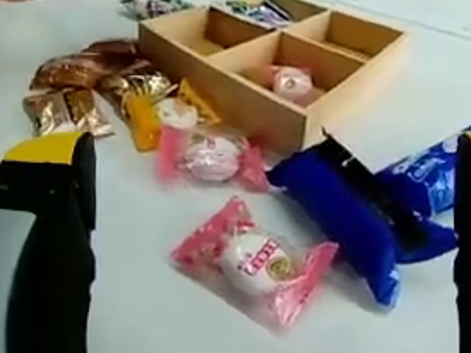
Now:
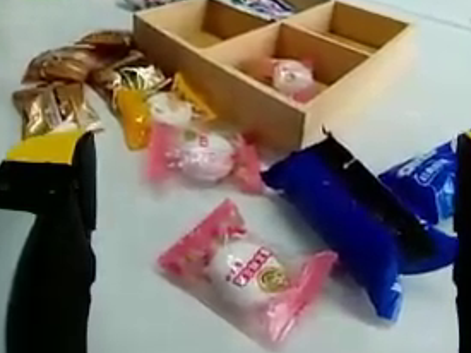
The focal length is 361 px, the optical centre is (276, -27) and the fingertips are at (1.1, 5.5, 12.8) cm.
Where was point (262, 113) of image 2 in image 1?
[266, 117]
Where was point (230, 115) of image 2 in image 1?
[234, 119]
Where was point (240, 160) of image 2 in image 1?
[246, 160]
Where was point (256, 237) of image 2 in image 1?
[263, 230]
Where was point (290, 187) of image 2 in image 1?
[293, 185]
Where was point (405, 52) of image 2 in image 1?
[400, 59]
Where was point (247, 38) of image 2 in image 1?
[248, 46]
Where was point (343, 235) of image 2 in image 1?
[343, 228]
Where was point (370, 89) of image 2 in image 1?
[367, 94]
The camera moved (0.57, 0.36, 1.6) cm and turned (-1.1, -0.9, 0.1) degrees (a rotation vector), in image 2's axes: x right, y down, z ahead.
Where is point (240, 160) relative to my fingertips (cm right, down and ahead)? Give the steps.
In image 1: (246, 160)
Lens distortion: too large to triangulate
Estimated depth ≈ 20.4 cm
Right of the camera ≈ -2.2 cm
Down from the camera ≈ 11.7 cm
Offset = (right, down, depth) − fingertips = (-2.2, 11.7, 20.4) − (1.1, 5.5, 12.8) = (-3.3, 6.2, 7.6) cm
Would the fingertips close on that exact spot? no
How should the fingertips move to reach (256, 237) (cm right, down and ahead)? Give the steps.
In image 1: (263, 230)
Lens distortion: too large to triangulate
Estimated depth ≈ 15.6 cm
Right of the camera ≈ -1.1 cm
Down from the camera ≈ 14.2 cm
Offset = (right, down, depth) − fingertips = (-1.1, 14.2, 15.6) − (1.1, 5.5, 12.8) = (-2.2, 8.7, 2.8) cm
Would the fingertips close on that exact spot? no
